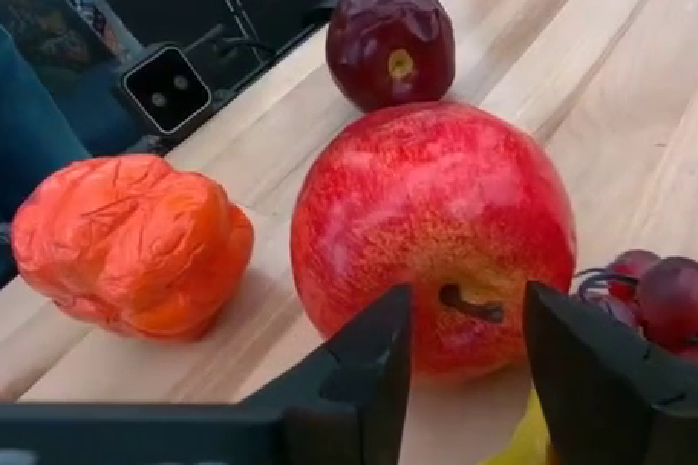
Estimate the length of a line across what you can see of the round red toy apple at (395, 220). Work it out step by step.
True size ≈ 7.1 cm
Endpoints: (304, 184), (566, 287)
Apparent size = √((566 − 304)² + (287 − 184)²) = 282 px
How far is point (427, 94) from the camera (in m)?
0.245
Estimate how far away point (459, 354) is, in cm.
12.1
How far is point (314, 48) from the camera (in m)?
0.368
